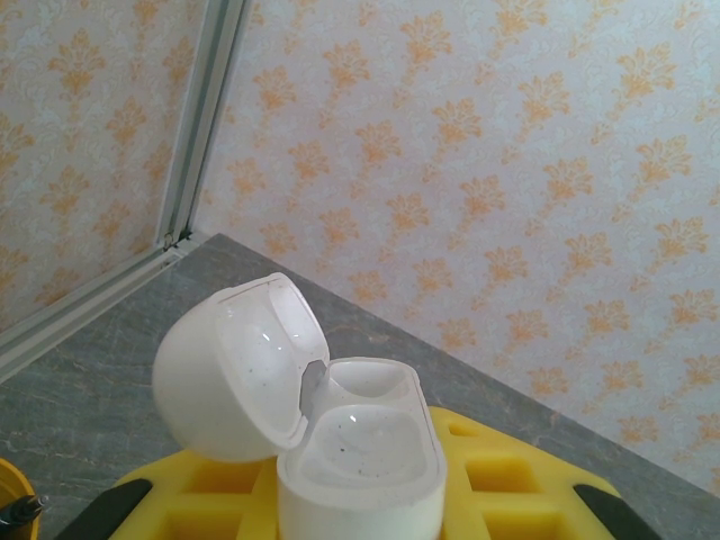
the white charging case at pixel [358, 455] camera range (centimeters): 6.5
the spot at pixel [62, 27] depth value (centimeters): 33.8
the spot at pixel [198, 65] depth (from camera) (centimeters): 51.7
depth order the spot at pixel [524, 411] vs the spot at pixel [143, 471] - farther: spot at pixel [524, 411]
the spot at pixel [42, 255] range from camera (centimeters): 43.9
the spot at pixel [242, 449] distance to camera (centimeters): 6.4
